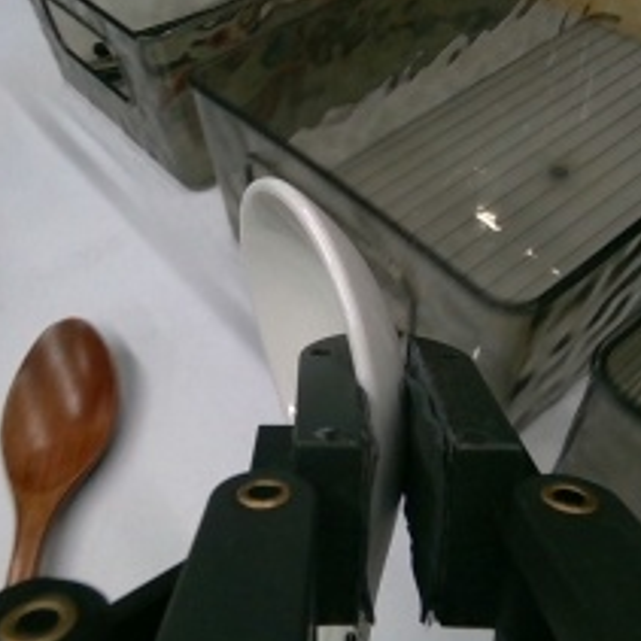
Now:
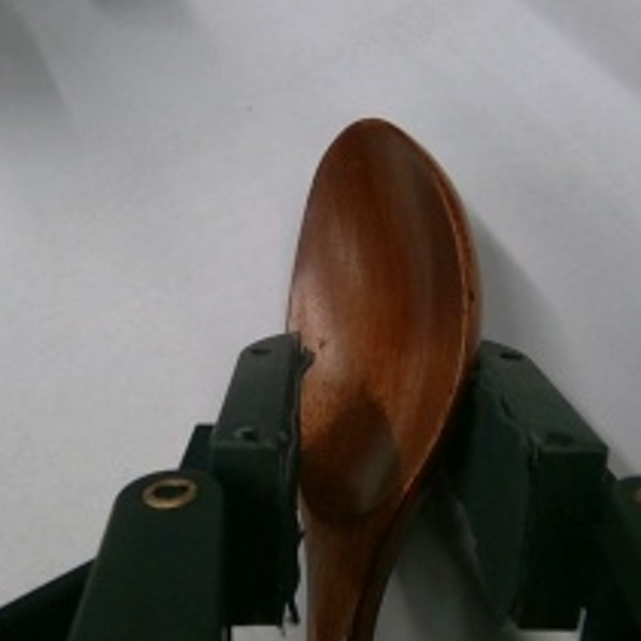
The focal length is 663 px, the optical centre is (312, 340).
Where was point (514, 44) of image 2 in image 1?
[140, 265]
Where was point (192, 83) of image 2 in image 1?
out of view
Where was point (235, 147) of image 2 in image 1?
out of view
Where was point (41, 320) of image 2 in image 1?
out of view
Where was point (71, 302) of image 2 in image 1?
out of view
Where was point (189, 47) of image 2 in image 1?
out of view
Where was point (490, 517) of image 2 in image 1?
on the gripper
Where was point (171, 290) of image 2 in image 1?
out of view
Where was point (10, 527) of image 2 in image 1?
out of view
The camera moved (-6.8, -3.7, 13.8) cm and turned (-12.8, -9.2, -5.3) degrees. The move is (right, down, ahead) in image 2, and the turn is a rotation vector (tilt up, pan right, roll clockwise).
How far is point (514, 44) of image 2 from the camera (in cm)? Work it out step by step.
Match in image 1: (140, 265)
Lens distortion: small
With the camera's turn undone = (140, 265) rotated by (12.8, 9.2, 5.3) degrees = (259, 101)
Shift in x = 259 − 514 = -255 px
Pixels from centre = 259 − 312 = -53 px
Depth = (focal length × move right − pixels from centre × move ahead) / shift = (663 × (-6.8) − (-53) × 13.8) / (-255) = (-4508.4 − (-731.4)) / (-255) = -3777 / (-255) = 14.8 cm
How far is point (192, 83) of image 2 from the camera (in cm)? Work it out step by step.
Match in image 1: out of view, so can't triangulate
Depth ≈ 16.0 cm
